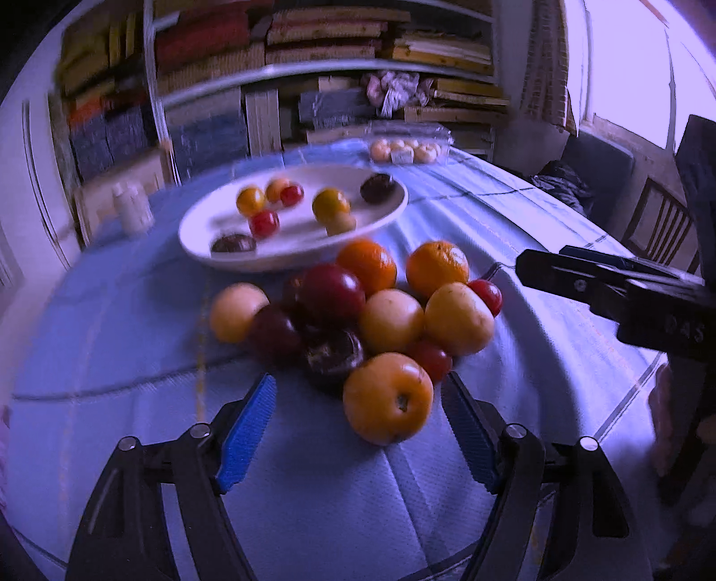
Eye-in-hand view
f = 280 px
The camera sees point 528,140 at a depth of 1162 millimetres.
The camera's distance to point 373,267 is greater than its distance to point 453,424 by 85 millimetres.
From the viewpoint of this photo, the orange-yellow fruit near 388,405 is 112 millimetres away.
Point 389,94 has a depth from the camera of 1022 millimetres.
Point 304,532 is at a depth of 95 millimetres.
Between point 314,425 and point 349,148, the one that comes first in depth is point 314,425.
